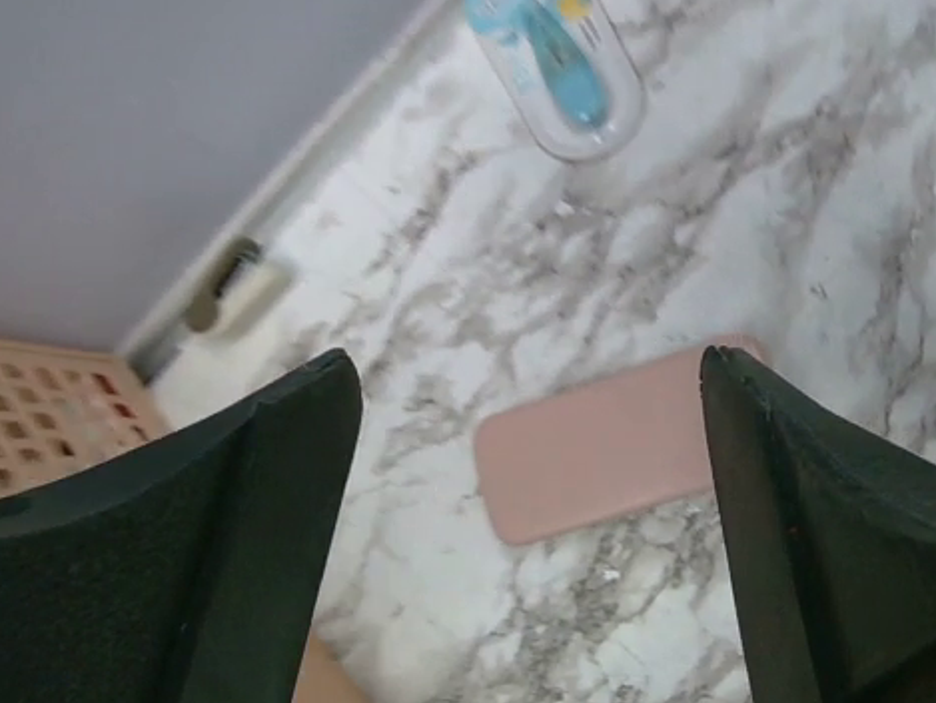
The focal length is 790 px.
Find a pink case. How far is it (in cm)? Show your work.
Pixel: (603, 450)
Edges: (607, 378), (650, 505)
Span in pixels = √((650 - 607)² + (505 - 378)²) = 134 px
True span ≈ 6.6 cm
Distance from the camera = focal length × true span / span in pixels = 790 × 6.6 / 134 = 38.9 cm
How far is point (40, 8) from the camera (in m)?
0.361
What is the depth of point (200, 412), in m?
0.510
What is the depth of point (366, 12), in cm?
50.8
